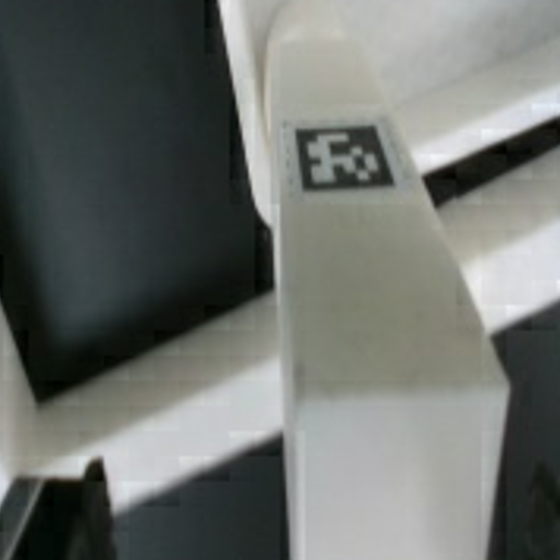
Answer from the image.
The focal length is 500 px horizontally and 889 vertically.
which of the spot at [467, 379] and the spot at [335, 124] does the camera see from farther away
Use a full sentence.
Of the spot at [467, 379] and the spot at [335, 124], the more remote from the camera is the spot at [335, 124].

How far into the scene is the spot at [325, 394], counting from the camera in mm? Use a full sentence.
In this image, the depth of the spot at [325, 394] is roughly 70 millimeters.

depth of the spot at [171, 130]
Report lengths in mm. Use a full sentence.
In this image, the depth of the spot at [171, 130] is roughly 206 millimeters.

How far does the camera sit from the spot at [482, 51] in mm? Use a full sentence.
The distance from the camera to the spot at [482, 51] comes out to 197 millimeters.

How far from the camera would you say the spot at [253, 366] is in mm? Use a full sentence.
The picture puts the spot at [253, 366] at a depth of 204 millimeters.

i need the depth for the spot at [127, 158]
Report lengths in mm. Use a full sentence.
Relative to the camera, the spot at [127, 158] sits at a depth of 209 millimeters.

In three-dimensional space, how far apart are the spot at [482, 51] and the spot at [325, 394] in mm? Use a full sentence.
A straight line from the spot at [482, 51] to the spot at [325, 394] would be 159 millimeters long.

